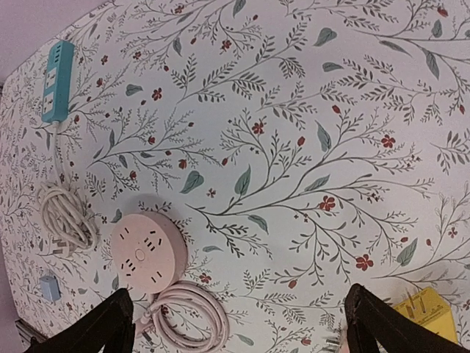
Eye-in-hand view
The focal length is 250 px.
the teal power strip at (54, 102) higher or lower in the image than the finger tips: Higher.
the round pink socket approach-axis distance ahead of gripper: 5.7 in.
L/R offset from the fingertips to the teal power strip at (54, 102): Left: 12.0 in.
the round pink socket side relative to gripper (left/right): Left.
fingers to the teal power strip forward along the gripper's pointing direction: 11.6 in.
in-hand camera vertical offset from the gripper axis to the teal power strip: Up: 2.3 in.
